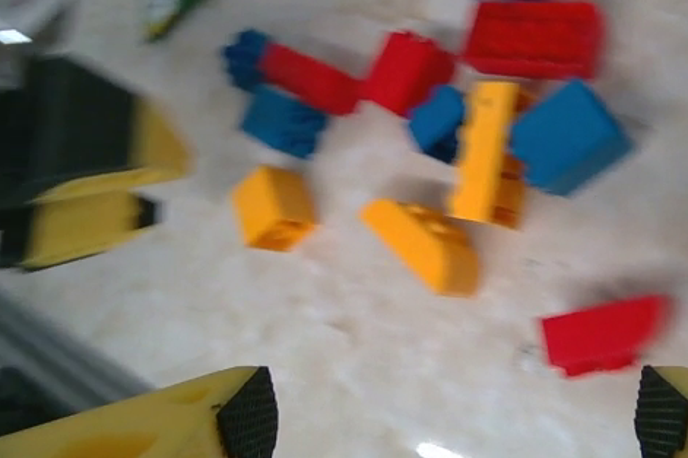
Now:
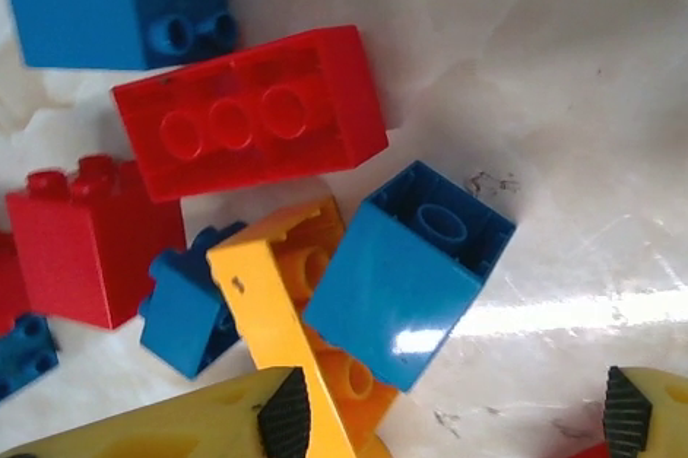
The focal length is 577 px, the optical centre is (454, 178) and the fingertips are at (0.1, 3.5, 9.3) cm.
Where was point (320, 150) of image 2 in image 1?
[556, 65]
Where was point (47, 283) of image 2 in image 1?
[379, 81]
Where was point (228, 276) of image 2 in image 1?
[485, 97]
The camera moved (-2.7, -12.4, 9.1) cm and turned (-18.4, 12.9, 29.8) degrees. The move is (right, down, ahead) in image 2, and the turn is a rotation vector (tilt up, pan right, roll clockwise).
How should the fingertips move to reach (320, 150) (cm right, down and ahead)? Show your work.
Same point in image 1: (556, 65)
Lens distortion: small
Without the rotation = (556, 65) rotated by (18.4, -12.9, -29.8) degrees = (304, -147)
Disparity in y = -147 − 150 = -297 px
Pixels from centre = -147 − 178 = -325 px
Depth = (focal length × move down − pixels from centre × move ahead) / disparity = (577 × (-12.4) − (-325) × 9.1) / (-297) = (-7154.8 − (-2957.5)) / (-297) = -4197.3 / (-297) = 14.1 cm
Right of the camera = (x − centre x) × depth / focal length = (320 − 454) × 14.1 / 577 = -3.3 cm
Down from the camera = (y − centre y) × depth / focal length = (150 − 178) × 14.1 / 577 = -0.7 cm
From the fingertips = (right, down, depth) − fingertips = (-3.3, -0.7, 14.1) − (0.1, 3.5, 9.3) = (-3.4, -4.2, 4.8) cm
Would the fingertips close on that exact spot? no
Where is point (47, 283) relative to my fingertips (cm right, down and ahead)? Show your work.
Same point in image 1: (379, 81)
Lens distortion: small
Without the rotation = (379, 81) rotated by (18.4, -12.9, -29.8) degrees = (131, -34)
Disparity in y = -34 − 283 = -317 px
Pixels from centre = -34 − 178 = -212 px
Depth = (focal length × move down − pixels from centre × move ahead) / disparity = (577 × (-12.4) − (-212) × 9.1) / (-317) = (-7154.8 − (-1929.2)) / (-317) = -5225.6 / (-317) = 16.5 cm
Right of the camera ≈ -11.8 cm
Down from the camera ≈ 3.1 cm
From the fingertips = (right, down, depth) − fingertips = (-11.8, 3.1, 16.5) − (0.1, 3.5, 9.3) = (-11.9, -0.4, 7.2) cm
Would the fingertips close on that exact spot? no
